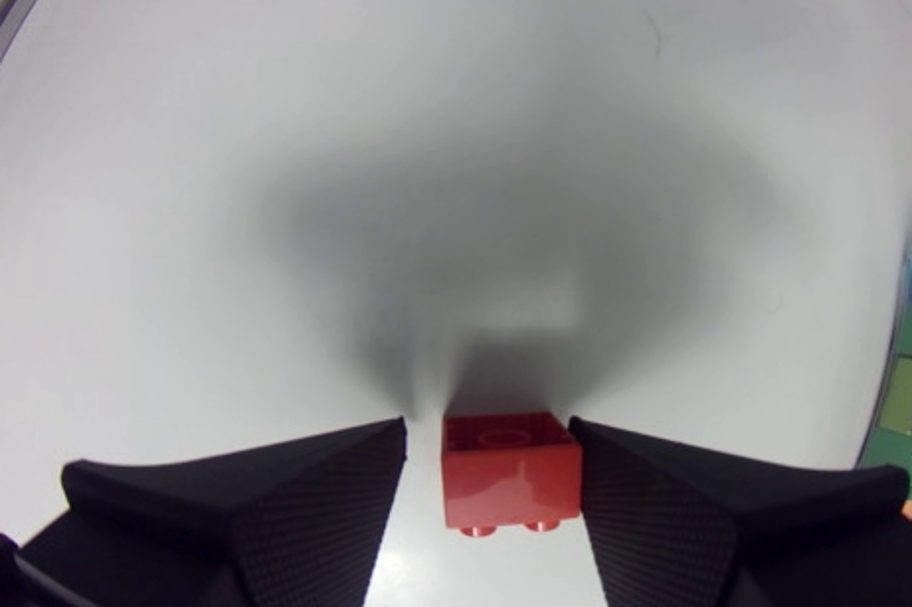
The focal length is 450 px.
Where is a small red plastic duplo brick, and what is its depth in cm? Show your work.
Position in the image: (509, 481)
Opposite edges: (441, 476), (580, 470)
Apparent size = sqrt((580 - 441)^2 + (476 - 470)^2) = 139 px
Actual size ≈ 3.4 cm
Depth = focal length * actual size / apparent size = 450 * 3.4 / 139 = 11.0 cm
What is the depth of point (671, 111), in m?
0.13
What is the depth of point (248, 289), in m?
0.12
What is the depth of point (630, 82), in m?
0.13
